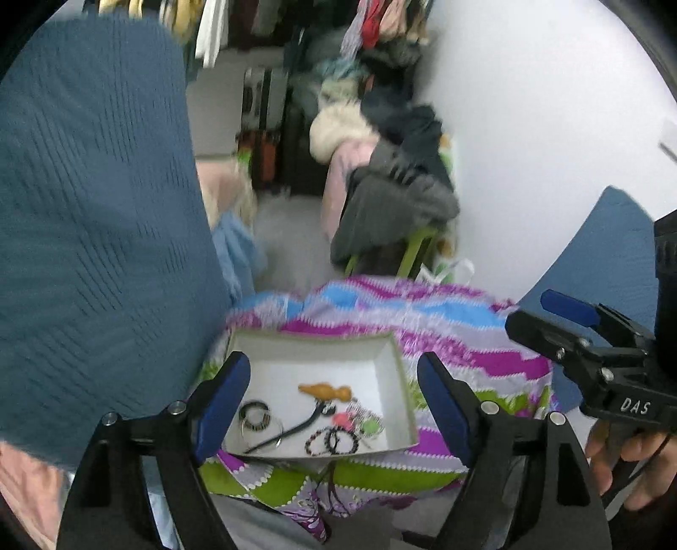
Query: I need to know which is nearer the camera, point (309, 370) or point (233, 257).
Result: Point (309, 370).
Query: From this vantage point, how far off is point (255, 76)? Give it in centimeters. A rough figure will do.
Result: Approx. 108cm.
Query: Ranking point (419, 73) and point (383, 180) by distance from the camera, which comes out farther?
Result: Point (419, 73).
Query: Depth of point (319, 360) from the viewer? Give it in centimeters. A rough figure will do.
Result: Approx. 44cm.
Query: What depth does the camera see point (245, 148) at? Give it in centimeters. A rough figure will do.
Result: Approx. 140cm.
